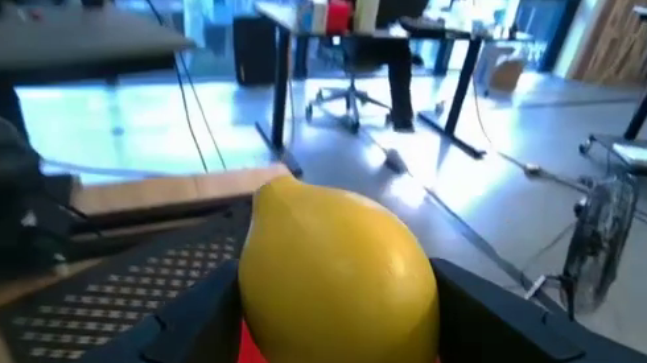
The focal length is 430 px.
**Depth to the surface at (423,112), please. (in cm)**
351.3

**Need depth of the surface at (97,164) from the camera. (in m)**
2.327

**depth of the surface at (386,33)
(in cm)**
223.3

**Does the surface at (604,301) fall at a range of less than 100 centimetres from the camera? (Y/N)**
N

